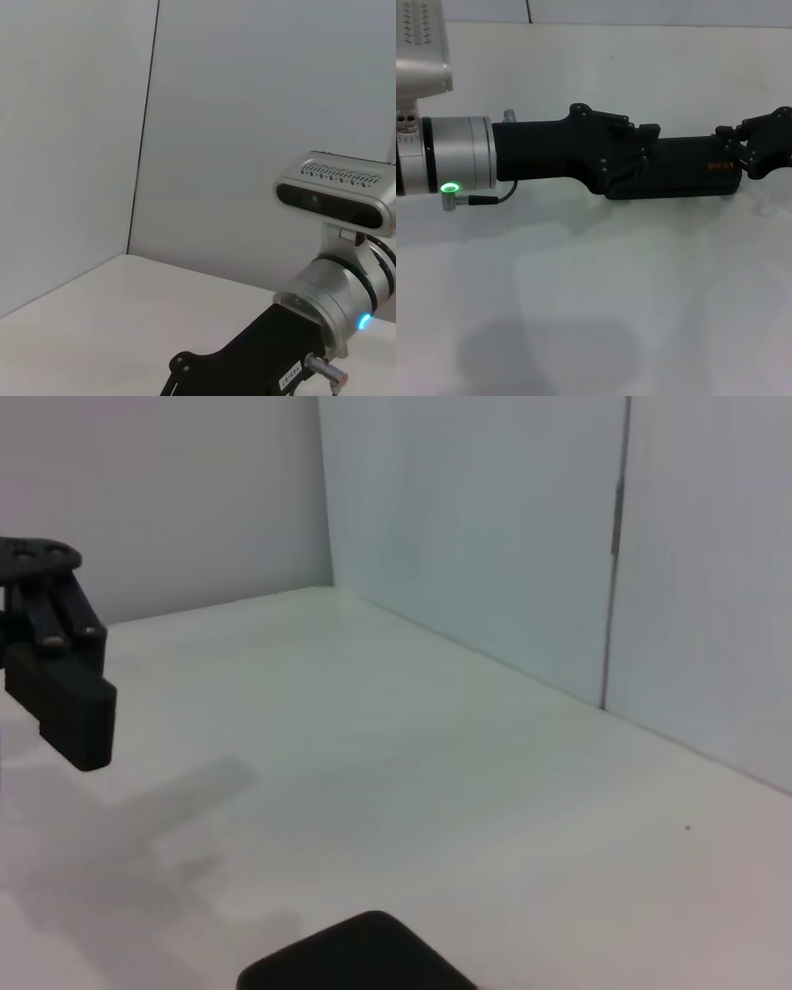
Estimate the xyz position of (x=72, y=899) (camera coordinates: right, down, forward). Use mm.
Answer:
(-169, 104, 385)

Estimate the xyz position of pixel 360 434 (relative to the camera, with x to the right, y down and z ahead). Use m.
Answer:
(-0.042, -0.249, 0.721)

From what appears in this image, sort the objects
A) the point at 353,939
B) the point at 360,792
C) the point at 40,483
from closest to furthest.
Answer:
1. the point at 353,939
2. the point at 360,792
3. the point at 40,483

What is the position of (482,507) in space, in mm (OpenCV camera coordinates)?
(62, -152, 604)

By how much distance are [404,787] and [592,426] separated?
26.6 centimetres

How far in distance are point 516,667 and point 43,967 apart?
0.407m

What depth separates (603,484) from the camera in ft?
1.645

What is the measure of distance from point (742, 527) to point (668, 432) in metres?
0.073

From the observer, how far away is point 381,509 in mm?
722

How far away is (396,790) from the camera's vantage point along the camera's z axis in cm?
47.6

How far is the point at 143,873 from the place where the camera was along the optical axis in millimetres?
404

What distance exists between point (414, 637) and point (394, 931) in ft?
1.333

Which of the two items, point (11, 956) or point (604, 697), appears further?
point (604, 697)

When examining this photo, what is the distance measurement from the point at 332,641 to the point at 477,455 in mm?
226

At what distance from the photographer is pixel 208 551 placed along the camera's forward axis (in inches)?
31.20

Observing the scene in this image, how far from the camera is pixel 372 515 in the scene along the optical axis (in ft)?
2.428

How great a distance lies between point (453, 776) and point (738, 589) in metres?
0.206

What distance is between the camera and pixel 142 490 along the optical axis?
734 mm

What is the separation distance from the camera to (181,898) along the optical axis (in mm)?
383

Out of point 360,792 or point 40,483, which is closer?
point 360,792

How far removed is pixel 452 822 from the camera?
443 mm

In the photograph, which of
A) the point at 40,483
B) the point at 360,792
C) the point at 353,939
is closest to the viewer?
the point at 353,939

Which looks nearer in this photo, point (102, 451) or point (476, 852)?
point (476, 852)
